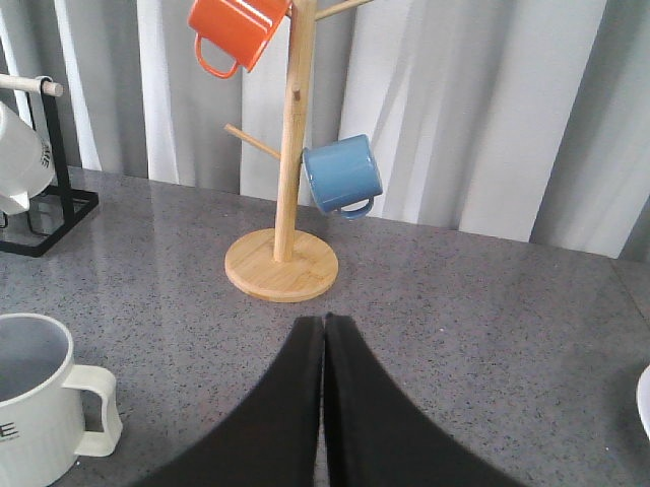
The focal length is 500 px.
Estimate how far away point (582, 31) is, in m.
0.539
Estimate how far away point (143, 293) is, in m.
0.524
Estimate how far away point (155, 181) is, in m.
0.729
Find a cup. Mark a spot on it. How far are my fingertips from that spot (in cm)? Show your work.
Where the fingertips would meet: pixel (334, 368), depth ~ 11.7 cm
Cup: pixel (341, 171), depth ~ 49.1 cm
Ahead = object depth - fingertip depth = 49.1 - 11.7 = 37.4 cm
Right of the fingertips ~ 1.7 cm
Down from the fingertips ~ -9.1 cm
Distance = sqrt(ahead**2 + right**2 + down**2) = sqrt(37.4**2 + 1.7**2 + (-9.1)**2) = 38.5 cm
